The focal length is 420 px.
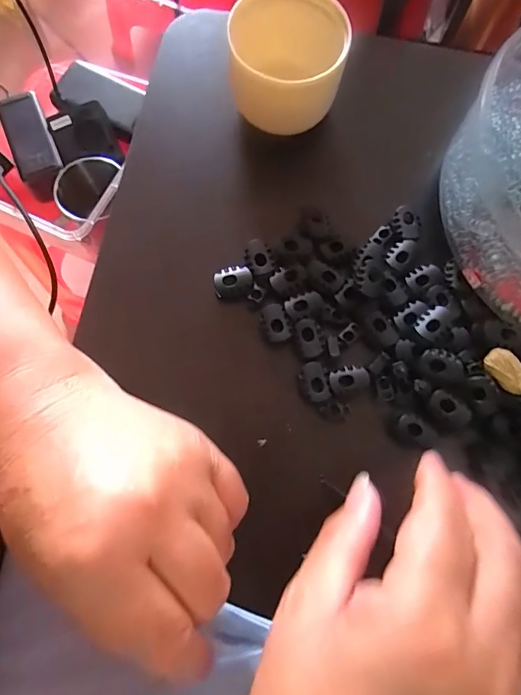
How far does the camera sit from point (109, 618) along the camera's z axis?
13.0 centimetres

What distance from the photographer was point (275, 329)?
233 millimetres

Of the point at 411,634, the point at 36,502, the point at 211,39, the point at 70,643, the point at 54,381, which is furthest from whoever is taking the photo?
the point at 211,39

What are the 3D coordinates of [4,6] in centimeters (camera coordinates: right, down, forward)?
(-69.7, -92.7, 114.9)

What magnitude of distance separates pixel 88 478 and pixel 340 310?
154mm

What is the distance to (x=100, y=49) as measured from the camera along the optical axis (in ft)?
2.51

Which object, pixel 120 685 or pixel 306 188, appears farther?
pixel 306 188

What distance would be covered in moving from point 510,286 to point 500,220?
0.126 feet

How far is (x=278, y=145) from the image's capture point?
37.9 cm

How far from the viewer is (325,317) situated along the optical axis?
237 mm

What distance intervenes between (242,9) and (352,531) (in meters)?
0.27

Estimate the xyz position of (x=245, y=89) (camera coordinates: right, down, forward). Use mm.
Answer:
(-8, -145, 238)

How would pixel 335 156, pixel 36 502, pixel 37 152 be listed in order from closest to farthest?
pixel 36 502 < pixel 335 156 < pixel 37 152

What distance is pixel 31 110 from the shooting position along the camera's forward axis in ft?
1.82

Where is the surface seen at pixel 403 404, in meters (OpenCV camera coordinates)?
(0.078, 0.031, 0.231)

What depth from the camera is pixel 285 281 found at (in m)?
0.24

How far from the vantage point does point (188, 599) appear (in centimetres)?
14.5

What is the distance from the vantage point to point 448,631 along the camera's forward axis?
120 mm

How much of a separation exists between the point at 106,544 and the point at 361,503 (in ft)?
0.33

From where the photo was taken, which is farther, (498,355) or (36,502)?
(498,355)

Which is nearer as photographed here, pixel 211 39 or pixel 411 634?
pixel 411 634

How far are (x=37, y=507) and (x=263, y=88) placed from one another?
0.749 ft

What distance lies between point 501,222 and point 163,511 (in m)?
0.21
